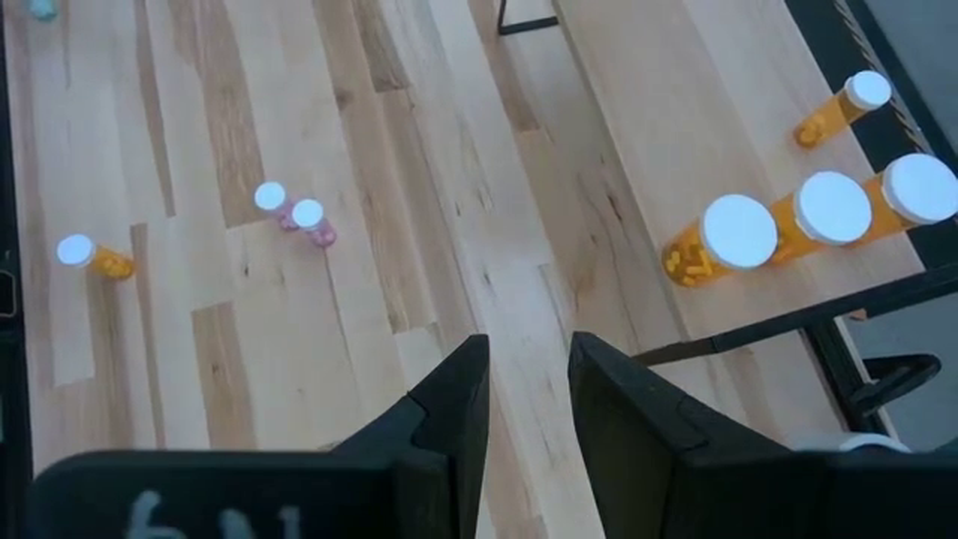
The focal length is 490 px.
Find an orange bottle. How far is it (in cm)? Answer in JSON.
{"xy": [913, 192], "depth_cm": 29.8}
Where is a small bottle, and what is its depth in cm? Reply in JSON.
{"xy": [726, 241], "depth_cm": 28.0}
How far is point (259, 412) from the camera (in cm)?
43.3
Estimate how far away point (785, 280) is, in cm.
34.6
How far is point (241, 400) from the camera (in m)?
0.43
